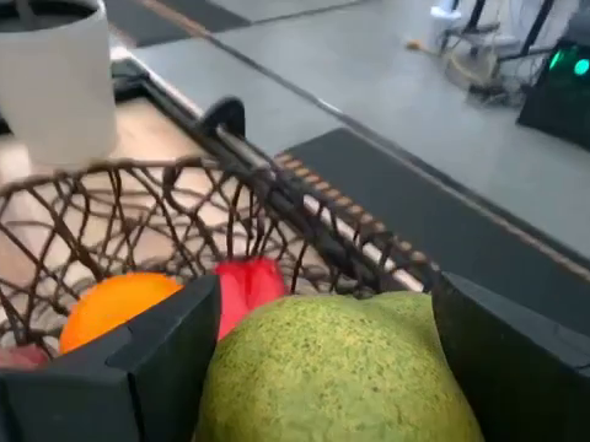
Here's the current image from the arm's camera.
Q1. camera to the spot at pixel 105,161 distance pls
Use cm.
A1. 43.8 cm.

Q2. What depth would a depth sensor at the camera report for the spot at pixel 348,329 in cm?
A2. 8.4 cm.

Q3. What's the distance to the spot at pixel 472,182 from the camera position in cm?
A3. 212.0 cm.

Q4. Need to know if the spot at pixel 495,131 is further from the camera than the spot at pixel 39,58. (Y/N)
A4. Y.

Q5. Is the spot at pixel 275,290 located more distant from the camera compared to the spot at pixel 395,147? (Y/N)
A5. N.

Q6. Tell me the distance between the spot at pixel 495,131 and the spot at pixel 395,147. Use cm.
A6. 76.8 cm.

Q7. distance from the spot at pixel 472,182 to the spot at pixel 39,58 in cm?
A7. 213.0 cm.

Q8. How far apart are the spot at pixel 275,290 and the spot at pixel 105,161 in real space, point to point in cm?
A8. 31.2 cm.

